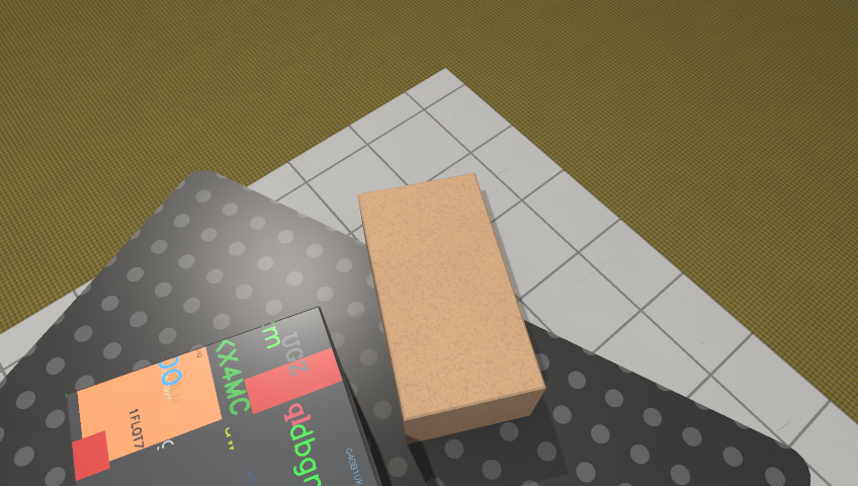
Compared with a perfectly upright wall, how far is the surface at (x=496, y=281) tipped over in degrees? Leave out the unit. 90
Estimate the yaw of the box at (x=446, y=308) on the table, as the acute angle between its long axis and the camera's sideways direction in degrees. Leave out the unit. 77
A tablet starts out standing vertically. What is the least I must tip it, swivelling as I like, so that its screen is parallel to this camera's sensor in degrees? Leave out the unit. 60
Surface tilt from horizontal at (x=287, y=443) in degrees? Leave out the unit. 0
